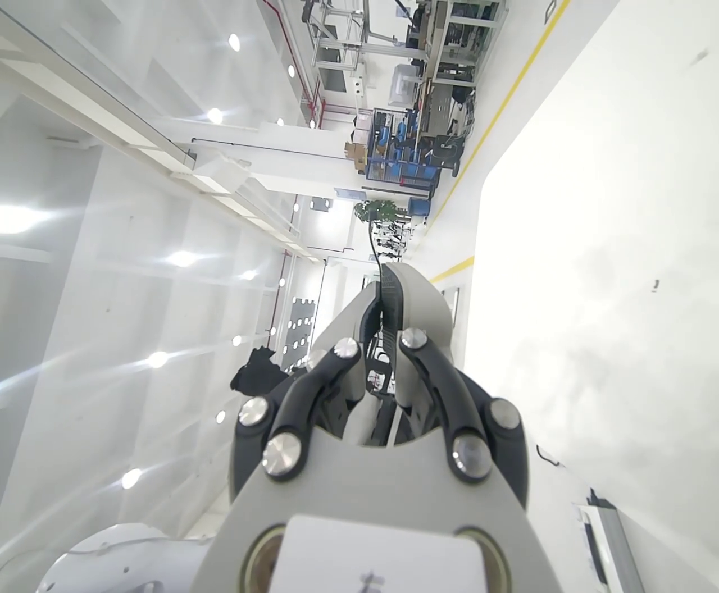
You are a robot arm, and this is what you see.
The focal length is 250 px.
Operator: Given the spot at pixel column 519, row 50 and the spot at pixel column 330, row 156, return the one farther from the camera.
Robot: spot at pixel column 330, row 156
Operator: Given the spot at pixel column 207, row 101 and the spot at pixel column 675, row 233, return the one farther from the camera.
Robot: spot at pixel column 207, row 101
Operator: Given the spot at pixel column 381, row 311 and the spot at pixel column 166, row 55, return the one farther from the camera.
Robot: spot at pixel column 166, row 55
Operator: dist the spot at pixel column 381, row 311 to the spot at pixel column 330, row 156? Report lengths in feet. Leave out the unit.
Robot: 18.2
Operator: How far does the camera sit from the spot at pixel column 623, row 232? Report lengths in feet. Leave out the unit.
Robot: 0.9
